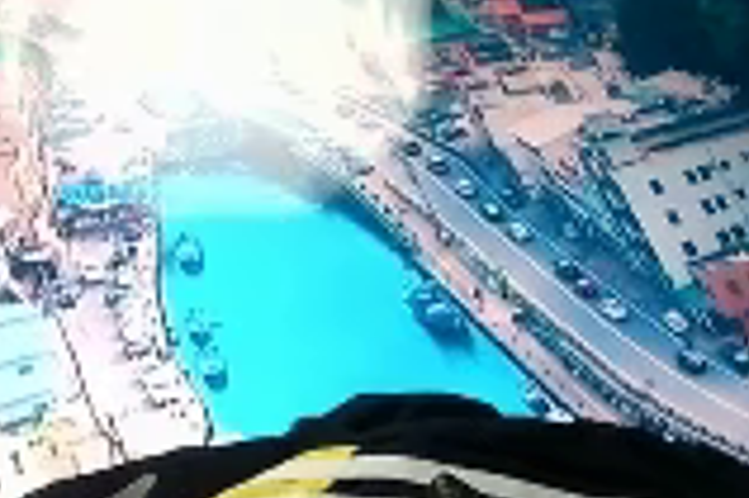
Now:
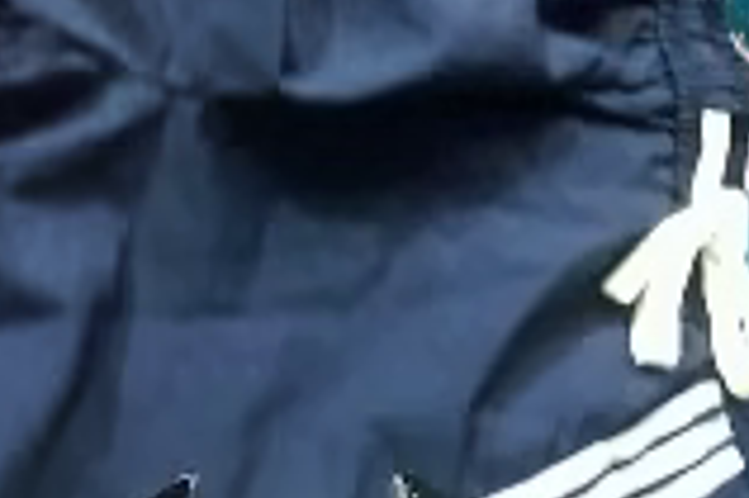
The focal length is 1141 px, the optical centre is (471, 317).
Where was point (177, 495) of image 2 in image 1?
on the gripper
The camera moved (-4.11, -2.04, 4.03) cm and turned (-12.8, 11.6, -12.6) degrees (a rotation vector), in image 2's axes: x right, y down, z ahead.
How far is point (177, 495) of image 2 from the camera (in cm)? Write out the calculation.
In image 1: it moves with the camera, so can't triangulate
Estimated depth ≈ 15.4 cm
